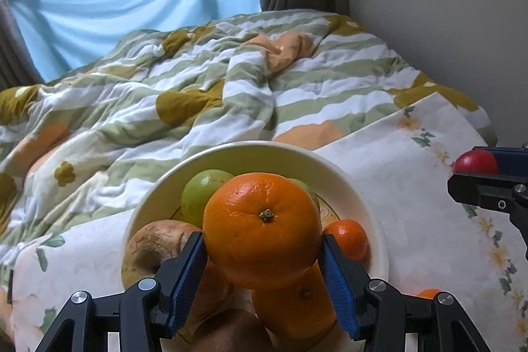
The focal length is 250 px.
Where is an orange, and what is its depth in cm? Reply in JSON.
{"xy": [261, 223], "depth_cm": 9.7}
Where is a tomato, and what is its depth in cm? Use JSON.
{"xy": [473, 159], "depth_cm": 10.2}
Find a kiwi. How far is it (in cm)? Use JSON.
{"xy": [233, 350], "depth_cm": 10.5}
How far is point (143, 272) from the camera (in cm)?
12.5
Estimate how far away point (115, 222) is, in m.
0.23
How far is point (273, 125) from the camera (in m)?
0.53
